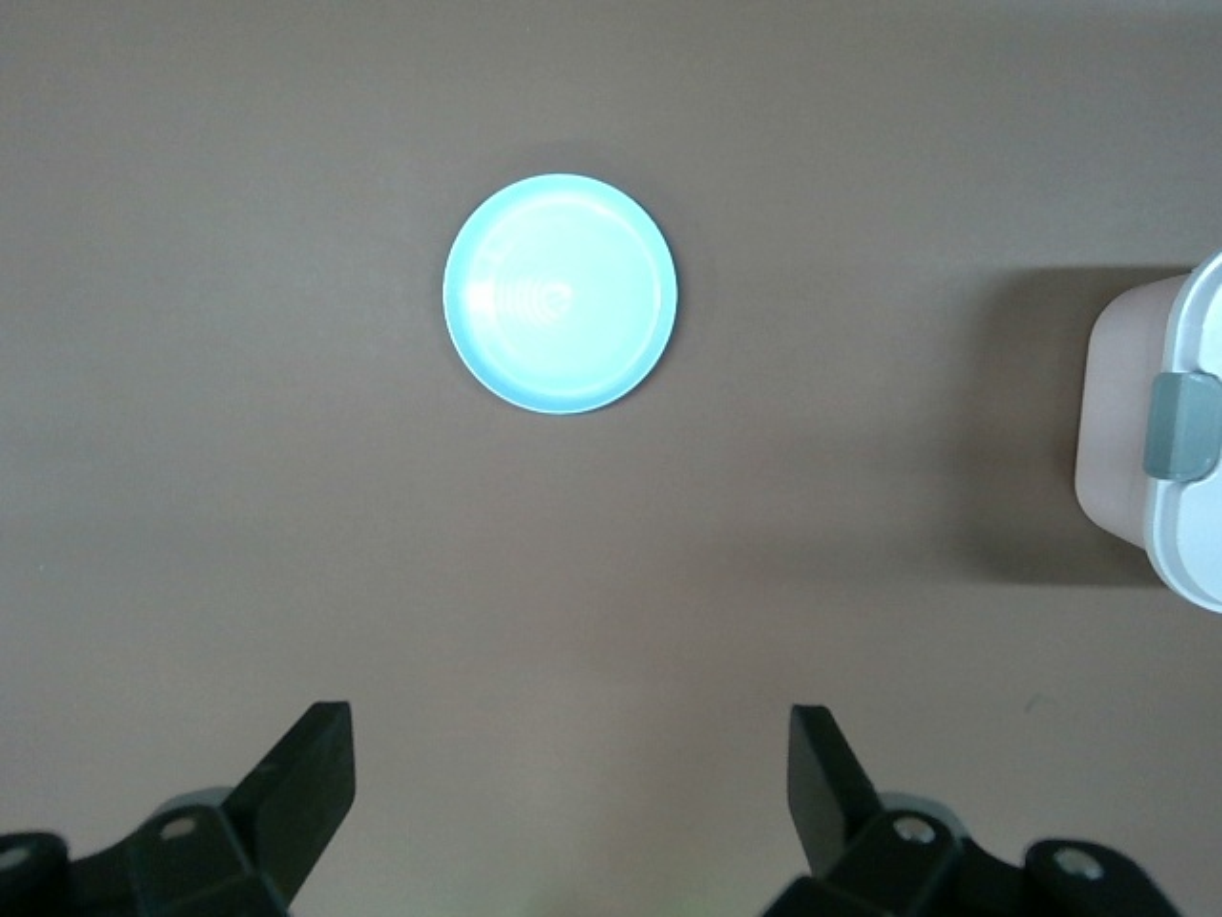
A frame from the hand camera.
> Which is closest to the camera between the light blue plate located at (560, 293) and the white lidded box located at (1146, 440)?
The white lidded box.
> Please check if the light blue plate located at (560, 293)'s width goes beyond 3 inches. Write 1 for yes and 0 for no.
1
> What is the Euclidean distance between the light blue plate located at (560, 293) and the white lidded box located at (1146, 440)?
0.416 metres.
